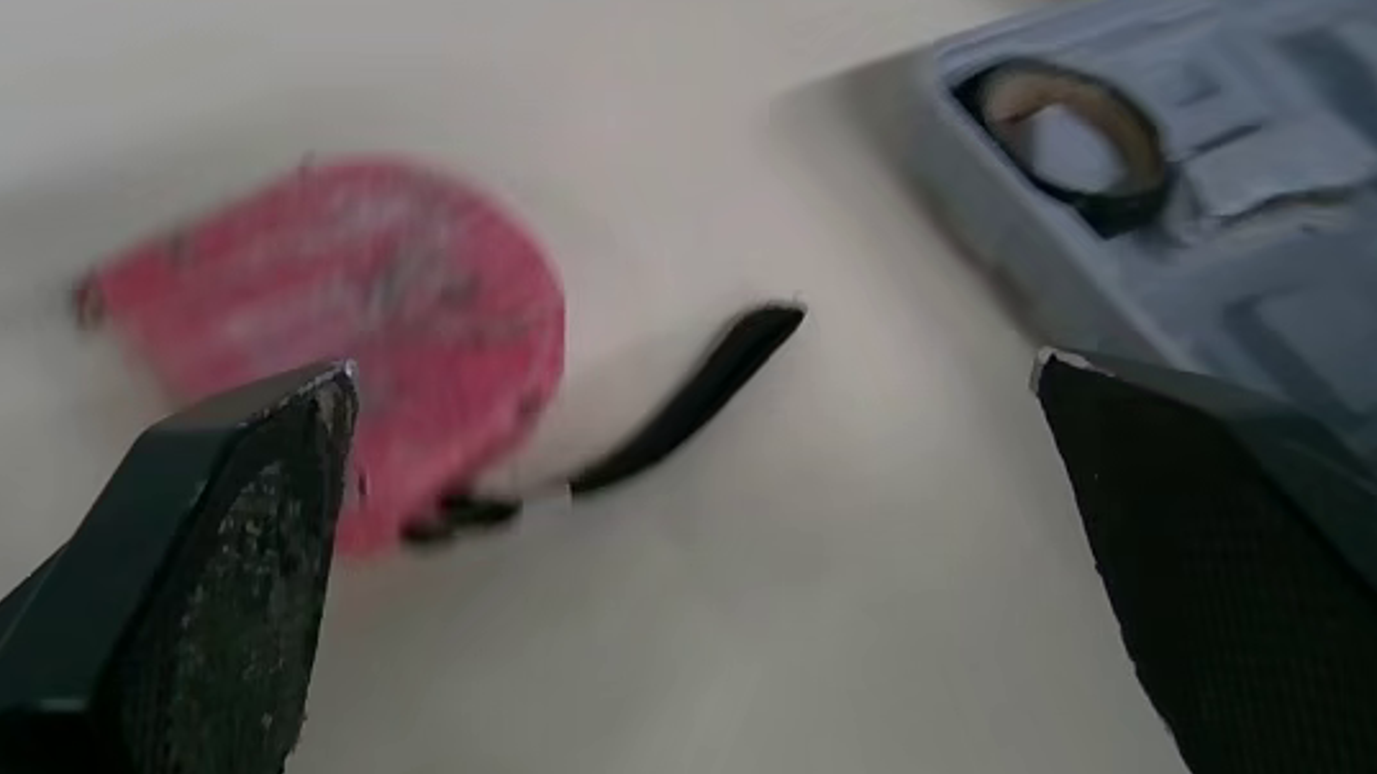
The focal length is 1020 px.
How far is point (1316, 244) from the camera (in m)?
0.20
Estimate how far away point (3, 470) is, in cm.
13.8
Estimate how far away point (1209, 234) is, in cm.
19.6
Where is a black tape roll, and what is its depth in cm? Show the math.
Position in the image: (1011, 90)
Edges: (1002, 61), (1155, 213)
Span in the image = √((1155 − 1002)² + (213 − 61)²) = 216 px
Actual span ≈ 4.2 cm
Distance from the camera = focal length × actual span ÷ span in the image = 1020 × 4.2 ÷ 216 = 19.8 cm
